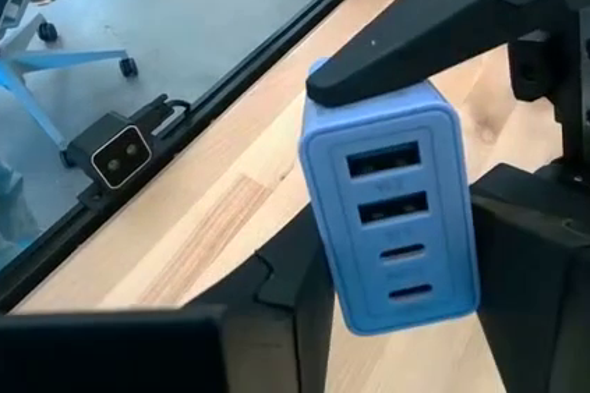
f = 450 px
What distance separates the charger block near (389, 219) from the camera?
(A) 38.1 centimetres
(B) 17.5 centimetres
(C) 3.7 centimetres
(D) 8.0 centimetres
(D) 8.0 centimetres
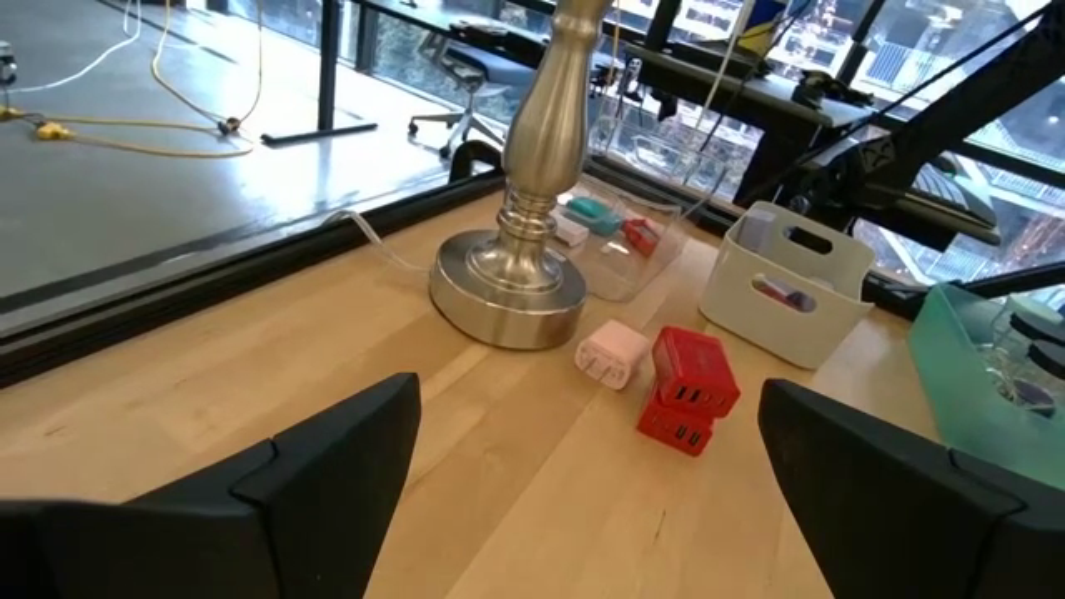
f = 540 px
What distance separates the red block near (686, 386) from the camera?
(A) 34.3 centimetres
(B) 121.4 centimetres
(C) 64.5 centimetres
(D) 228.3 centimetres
(A) 34.3 centimetres
